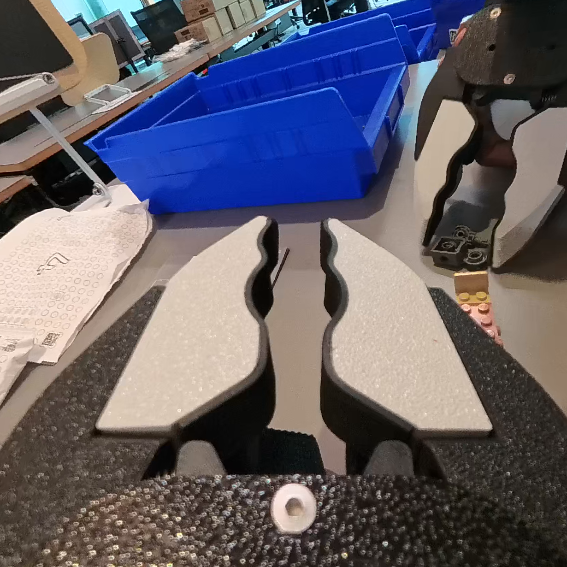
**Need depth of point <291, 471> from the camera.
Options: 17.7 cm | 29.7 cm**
17.7 cm

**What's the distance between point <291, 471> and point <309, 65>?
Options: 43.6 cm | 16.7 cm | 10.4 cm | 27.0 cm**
43.6 cm

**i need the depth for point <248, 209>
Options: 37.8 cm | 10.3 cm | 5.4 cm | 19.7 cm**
37.8 cm

